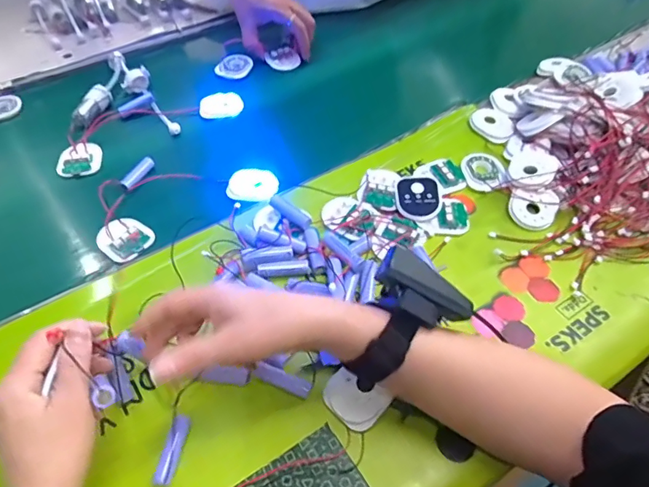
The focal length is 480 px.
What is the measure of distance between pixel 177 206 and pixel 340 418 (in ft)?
1.667

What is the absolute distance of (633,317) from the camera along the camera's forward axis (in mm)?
447

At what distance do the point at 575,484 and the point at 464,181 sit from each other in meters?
0.326

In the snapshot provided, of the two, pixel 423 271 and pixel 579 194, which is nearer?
pixel 423 271

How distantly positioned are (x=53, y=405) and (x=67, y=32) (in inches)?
27.96

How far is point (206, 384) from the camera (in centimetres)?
40.0

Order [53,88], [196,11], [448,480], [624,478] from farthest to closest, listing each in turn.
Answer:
[196,11]
[53,88]
[448,480]
[624,478]

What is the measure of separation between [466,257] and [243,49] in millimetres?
491

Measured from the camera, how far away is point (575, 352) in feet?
1.382

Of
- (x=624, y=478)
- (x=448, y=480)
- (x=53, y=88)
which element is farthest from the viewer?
(x=53, y=88)

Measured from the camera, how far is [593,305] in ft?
1.485

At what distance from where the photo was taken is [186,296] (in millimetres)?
353

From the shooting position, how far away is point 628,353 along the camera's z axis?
43.0cm

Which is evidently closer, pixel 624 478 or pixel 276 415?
pixel 624 478

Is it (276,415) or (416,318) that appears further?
(276,415)

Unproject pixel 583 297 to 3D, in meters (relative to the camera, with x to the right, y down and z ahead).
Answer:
(0.245, 0.051, 0.457)

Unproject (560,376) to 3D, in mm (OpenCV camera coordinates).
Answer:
(165, 93, 339)

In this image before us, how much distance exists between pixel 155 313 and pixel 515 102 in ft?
1.698

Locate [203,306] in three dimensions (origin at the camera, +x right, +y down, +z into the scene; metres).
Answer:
(-0.087, 0.045, 0.348)

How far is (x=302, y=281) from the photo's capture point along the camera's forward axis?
459mm

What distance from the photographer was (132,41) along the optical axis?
791 mm

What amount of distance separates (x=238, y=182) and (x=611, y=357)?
417mm

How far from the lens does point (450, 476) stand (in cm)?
36.5
